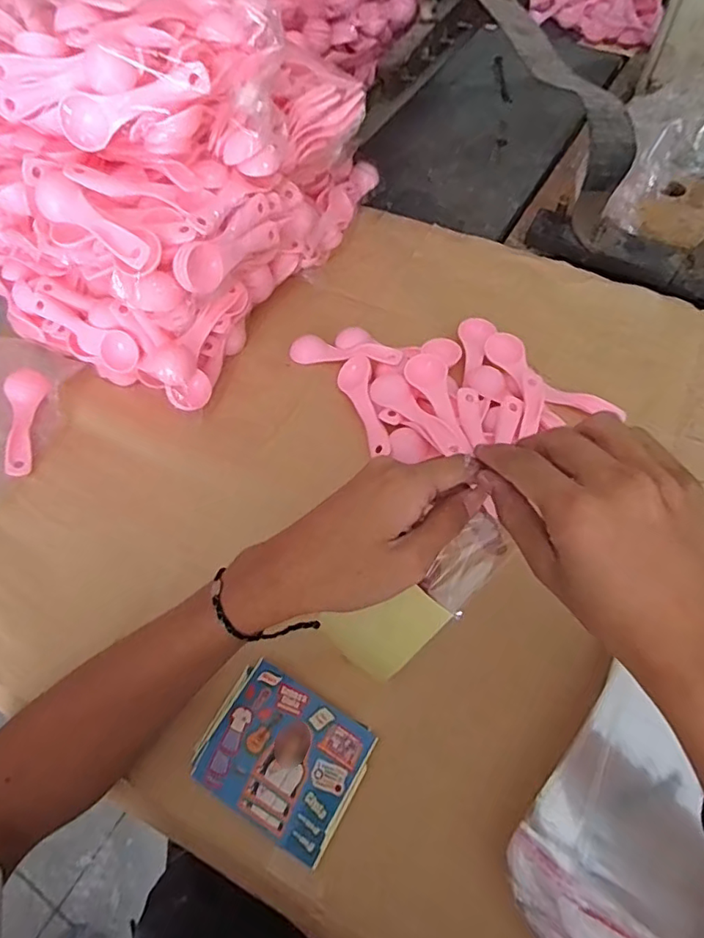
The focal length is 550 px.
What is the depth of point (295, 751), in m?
0.34
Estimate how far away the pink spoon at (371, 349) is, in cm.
51.4
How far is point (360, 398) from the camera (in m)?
0.47
